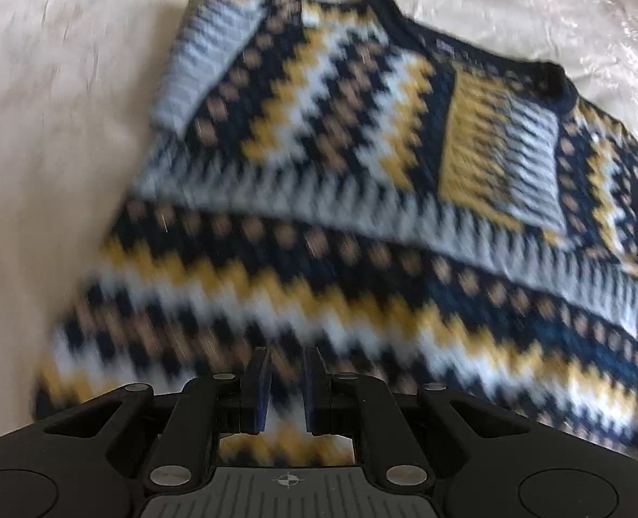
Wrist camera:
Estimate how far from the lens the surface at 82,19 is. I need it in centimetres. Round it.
25
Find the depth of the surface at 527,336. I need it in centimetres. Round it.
19
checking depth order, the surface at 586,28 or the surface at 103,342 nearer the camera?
surface at 103,342
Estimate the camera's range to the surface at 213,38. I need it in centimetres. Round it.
23
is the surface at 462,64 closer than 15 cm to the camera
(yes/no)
No
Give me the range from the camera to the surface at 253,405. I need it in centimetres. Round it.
9
